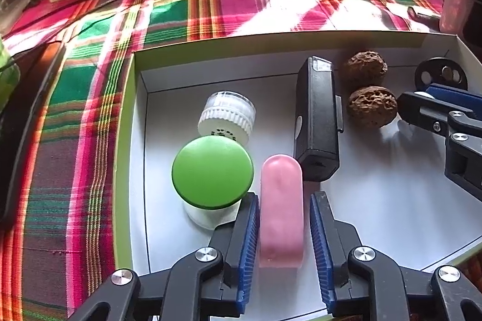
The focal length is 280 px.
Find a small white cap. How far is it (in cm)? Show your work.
Position in the image: (229, 114)
Endpoints: (203, 110), (254, 122)
Size in the image = sqrt((254 - 203)**2 + (122 - 110)**2) = 52 px
True size ~ 2.5 cm
Distance from the camera = focal length * true size / size in the image = 280 * 2.5 / 52 = 13.5 cm
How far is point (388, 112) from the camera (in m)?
0.151
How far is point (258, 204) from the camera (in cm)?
11.2
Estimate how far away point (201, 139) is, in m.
0.115
